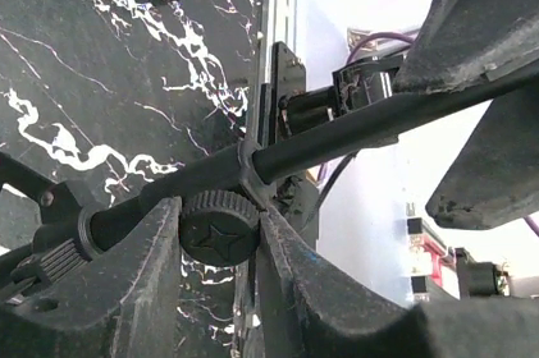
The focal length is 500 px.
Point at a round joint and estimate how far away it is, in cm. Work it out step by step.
Pixel: (218, 219)
Edge pixels: (217, 265), (221, 191)
Apparent size = √((221 − 217)² + (265 − 191)²) = 74 px
Physical size ≈ 2.0 cm
Depth = focal length × physical size / apparent size = 500 × 2.0 / 74 = 13.5 cm
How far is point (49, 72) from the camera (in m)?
0.317
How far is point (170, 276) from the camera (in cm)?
11.1
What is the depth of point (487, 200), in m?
0.110
